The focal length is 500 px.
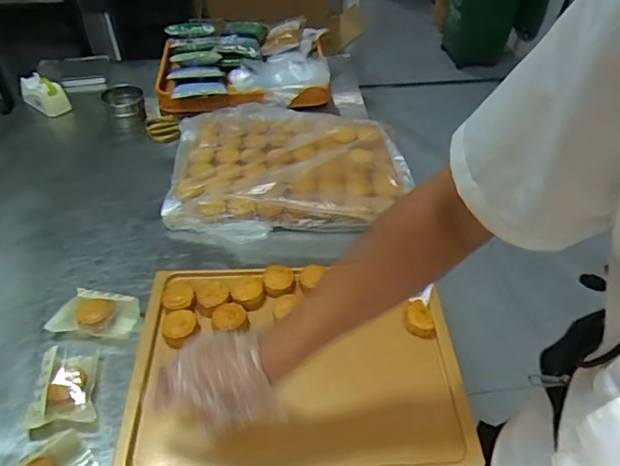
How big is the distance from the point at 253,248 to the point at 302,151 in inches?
8.68

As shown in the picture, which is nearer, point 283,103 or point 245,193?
point 245,193

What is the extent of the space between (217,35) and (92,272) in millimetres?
664

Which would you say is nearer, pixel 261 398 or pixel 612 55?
pixel 612 55

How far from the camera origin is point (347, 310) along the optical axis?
1.571 ft

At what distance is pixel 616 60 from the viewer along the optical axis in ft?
0.720

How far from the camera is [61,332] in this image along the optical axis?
699 millimetres

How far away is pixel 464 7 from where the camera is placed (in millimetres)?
2579

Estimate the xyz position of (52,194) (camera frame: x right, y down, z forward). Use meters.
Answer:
(-0.479, -0.073, 0.931)

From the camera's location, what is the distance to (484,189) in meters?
0.342

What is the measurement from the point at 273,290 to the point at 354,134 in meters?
0.385

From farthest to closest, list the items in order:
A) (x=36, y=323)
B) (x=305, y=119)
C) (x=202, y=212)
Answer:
1. (x=305, y=119)
2. (x=202, y=212)
3. (x=36, y=323)

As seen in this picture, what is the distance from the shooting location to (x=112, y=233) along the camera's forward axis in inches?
33.27

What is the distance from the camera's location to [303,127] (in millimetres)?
1024

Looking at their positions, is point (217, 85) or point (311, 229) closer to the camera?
point (311, 229)

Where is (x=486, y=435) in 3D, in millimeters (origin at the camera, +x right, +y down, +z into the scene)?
(220, 252, 625)

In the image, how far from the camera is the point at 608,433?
0.295 metres

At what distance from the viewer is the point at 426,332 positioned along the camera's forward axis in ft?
2.316

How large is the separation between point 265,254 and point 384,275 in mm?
450

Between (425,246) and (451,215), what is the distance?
3.6cm

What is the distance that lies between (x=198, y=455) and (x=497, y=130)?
1.650 feet

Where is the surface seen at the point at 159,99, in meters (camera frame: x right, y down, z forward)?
(-0.334, -0.296, 1.102)

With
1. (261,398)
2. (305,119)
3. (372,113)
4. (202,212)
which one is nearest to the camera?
(261,398)
